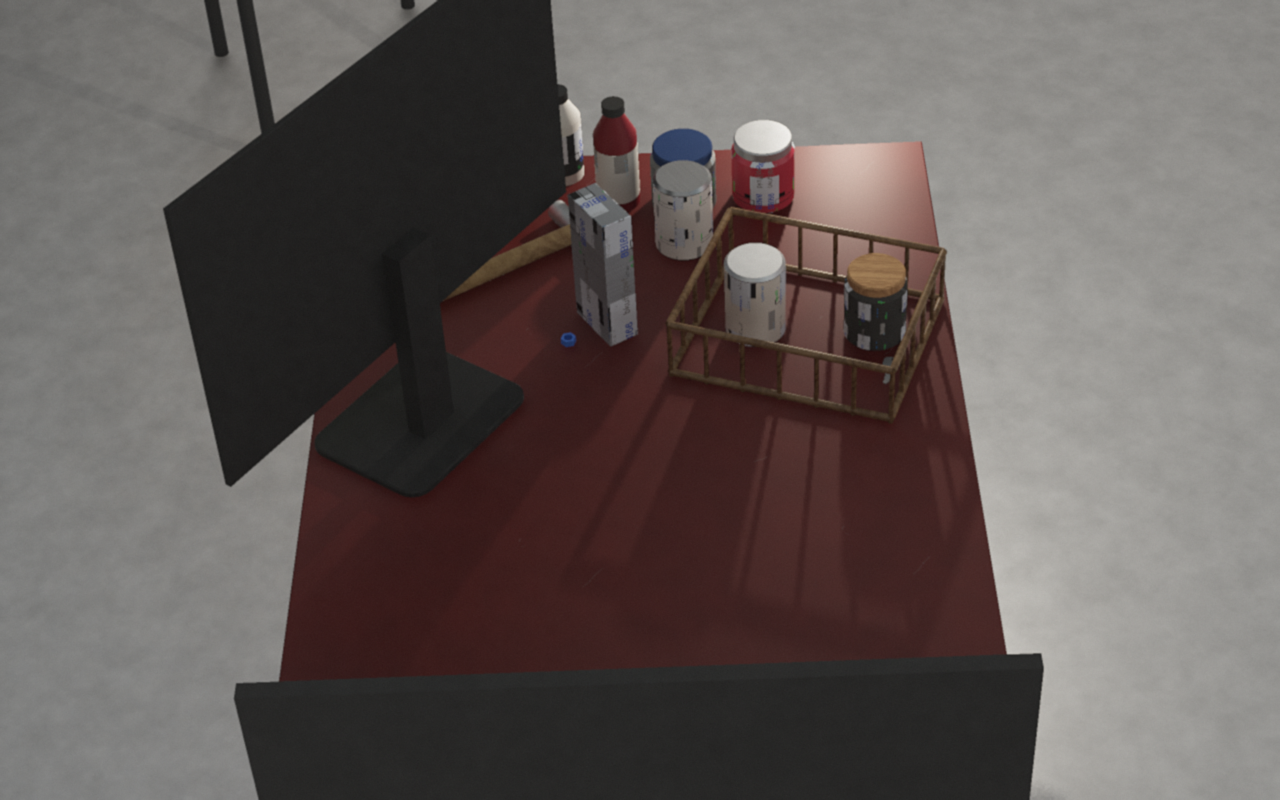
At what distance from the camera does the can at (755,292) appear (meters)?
2.83 metres from the camera.
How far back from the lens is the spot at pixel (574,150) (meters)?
Somewhere near 3.12 metres.
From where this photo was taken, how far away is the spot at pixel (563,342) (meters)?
It's roughly 2.91 metres from the lens.
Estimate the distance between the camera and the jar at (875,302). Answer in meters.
It's about 2.82 metres away.
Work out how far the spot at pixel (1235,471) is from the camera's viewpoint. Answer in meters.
3.62 metres.
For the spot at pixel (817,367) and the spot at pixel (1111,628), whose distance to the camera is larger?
Looks like the spot at pixel (1111,628).
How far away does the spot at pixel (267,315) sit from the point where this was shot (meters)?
2.48 metres.
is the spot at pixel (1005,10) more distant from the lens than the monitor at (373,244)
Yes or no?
yes
